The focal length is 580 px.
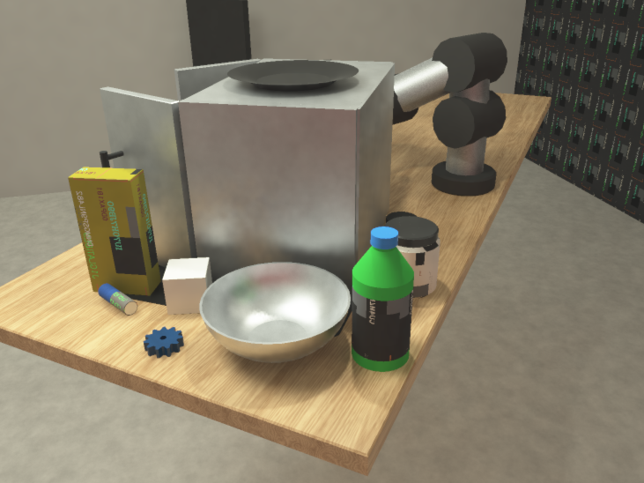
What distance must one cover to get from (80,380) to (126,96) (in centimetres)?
159.7

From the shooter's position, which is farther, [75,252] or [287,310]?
[75,252]

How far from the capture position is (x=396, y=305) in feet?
2.089

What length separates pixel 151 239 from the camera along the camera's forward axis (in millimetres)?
826

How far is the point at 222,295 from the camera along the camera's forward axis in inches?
29.52

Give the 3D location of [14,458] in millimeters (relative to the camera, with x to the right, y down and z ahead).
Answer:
(-942, 665, 1778)

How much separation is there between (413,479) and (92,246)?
125.9 cm

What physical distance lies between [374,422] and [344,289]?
0.178 metres

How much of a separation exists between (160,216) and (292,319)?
26.0 centimetres

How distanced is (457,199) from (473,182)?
4.5cm

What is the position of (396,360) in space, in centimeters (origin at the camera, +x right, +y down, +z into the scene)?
(8.7, 13.8, 67.3)

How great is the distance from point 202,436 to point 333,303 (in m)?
1.289

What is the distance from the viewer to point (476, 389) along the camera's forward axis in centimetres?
202.5

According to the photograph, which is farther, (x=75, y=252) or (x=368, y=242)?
(x=75, y=252)

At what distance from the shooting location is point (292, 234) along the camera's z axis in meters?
0.791

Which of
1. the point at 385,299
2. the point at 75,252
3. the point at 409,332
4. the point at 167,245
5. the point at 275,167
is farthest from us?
the point at 75,252

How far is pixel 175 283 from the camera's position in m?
0.765

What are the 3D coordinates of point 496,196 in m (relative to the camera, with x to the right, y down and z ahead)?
(0.346, -0.090, 1.145)

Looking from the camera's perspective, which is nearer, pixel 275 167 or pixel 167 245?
pixel 275 167

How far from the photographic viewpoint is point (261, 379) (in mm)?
667

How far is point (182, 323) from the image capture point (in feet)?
2.520

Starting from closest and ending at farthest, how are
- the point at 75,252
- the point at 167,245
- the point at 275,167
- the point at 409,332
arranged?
the point at 409,332
the point at 275,167
the point at 167,245
the point at 75,252

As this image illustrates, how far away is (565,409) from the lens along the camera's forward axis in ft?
6.334
